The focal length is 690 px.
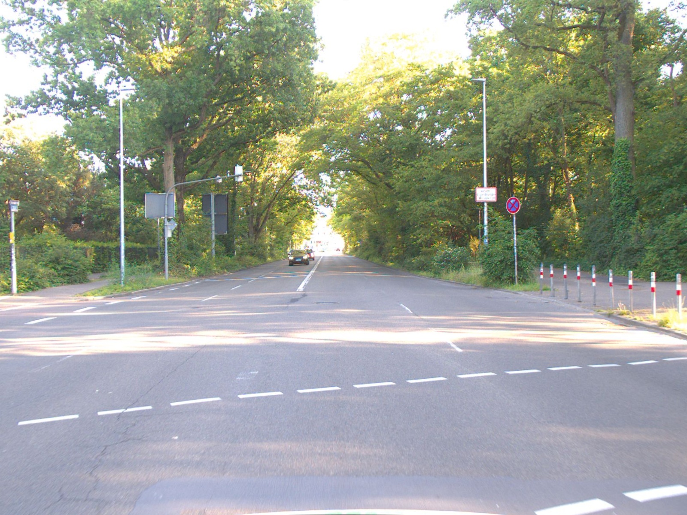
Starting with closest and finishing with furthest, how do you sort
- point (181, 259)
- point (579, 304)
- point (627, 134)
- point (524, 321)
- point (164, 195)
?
1. point (524, 321)
2. point (579, 304)
3. point (627, 134)
4. point (164, 195)
5. point (181, 259)

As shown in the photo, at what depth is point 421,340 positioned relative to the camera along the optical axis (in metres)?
11.9

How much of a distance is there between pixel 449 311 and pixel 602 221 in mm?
18544

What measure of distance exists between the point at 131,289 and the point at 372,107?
23.7m

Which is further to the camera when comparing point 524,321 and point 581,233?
point 581,233

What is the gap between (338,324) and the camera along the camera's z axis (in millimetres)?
14341

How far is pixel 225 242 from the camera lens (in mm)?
59699

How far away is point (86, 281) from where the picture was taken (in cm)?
3423

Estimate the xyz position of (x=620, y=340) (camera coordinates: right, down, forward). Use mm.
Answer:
(4717, 1353, 11808)

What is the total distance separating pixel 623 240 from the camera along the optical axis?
3116 centimetres

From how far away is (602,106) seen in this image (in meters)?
31.8

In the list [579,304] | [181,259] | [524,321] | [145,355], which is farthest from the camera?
[181,259]

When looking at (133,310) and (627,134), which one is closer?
(133,310)

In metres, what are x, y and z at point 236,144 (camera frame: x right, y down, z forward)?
(-6.82, -6.87, 44.06)

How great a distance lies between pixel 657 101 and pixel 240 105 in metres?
25.0

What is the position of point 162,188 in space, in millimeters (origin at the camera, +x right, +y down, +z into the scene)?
(-11302, -4100, 43364)

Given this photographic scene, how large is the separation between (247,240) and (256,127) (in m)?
28.5

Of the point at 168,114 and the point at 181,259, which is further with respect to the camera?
the point at 181,259

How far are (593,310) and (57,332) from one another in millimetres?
12612

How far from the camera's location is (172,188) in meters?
36.3

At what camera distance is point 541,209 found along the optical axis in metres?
50.9

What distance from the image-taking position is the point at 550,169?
46779 millimetres

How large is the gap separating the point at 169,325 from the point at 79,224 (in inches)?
2150
